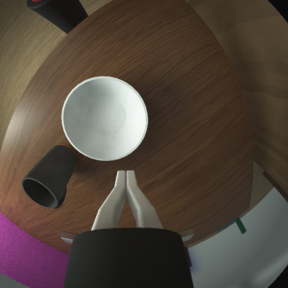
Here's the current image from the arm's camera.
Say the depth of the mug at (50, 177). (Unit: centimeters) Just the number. 13.8
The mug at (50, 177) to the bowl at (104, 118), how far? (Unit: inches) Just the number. 4.9
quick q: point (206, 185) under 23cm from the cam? nope
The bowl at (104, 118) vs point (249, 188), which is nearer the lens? bowl at (104, 118)
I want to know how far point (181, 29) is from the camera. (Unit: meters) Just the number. 0.144
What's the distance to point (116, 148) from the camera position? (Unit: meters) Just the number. 0.197
